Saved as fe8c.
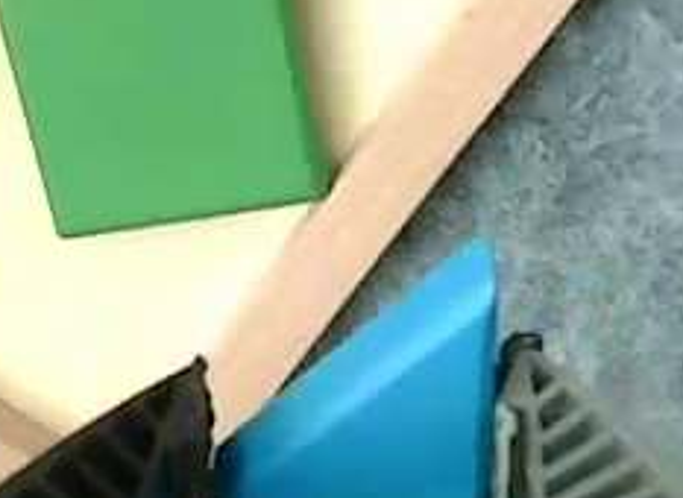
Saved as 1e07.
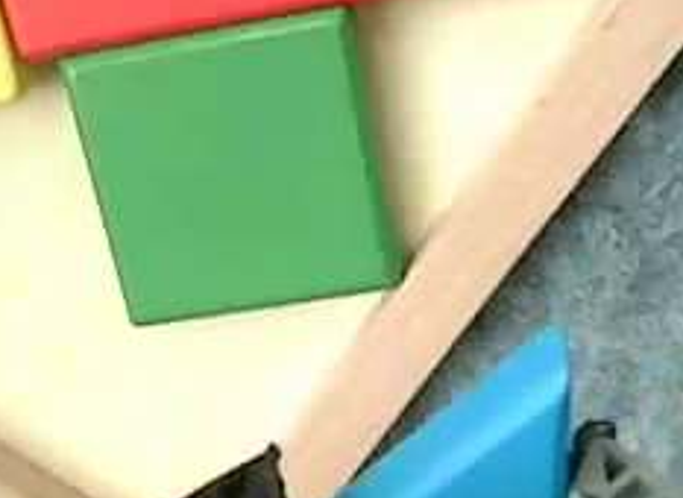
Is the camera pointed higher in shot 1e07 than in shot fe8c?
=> yes
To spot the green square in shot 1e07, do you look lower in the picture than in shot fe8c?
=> yes
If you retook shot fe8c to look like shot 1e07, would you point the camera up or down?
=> up
